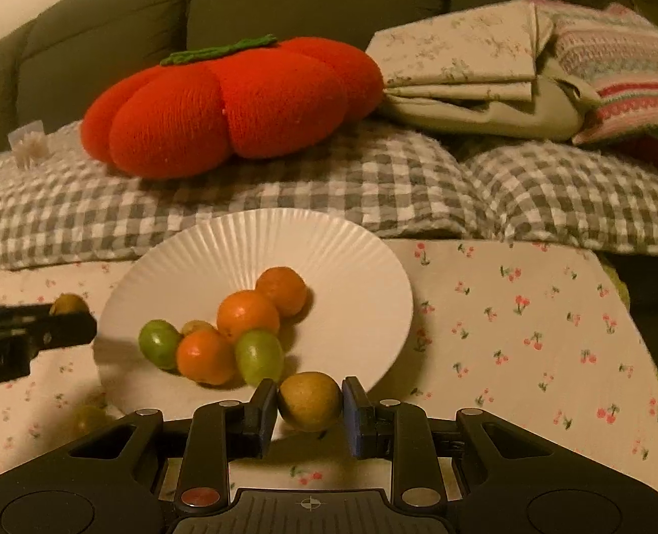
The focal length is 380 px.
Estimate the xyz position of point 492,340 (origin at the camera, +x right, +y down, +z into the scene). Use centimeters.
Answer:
(11.4, 4.9, 24.2)

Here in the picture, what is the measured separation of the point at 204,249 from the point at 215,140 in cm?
10.0

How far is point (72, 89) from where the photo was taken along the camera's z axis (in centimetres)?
72.9

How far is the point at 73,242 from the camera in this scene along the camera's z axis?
340 mm

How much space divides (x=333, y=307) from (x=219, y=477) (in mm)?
200

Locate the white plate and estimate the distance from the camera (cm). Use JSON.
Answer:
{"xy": [311, 235], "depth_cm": 29.9}

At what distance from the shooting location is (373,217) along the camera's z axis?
32.3cm

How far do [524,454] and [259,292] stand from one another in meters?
0.195

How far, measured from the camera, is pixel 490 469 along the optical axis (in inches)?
2.36

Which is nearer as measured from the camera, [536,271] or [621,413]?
[621,413]

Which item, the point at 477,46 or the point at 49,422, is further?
the point at 477,46

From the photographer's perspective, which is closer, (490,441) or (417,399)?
(490,441)

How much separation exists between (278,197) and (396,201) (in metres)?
0.107

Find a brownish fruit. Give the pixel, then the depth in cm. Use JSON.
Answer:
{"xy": [310, 400], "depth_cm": 12.4}

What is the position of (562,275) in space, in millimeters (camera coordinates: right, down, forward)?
(195, 3, 271)

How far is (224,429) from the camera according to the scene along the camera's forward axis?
8.0 centimetres

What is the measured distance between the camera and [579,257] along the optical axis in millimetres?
281

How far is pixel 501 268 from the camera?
0.927 feet

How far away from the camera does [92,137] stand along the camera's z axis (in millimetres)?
332
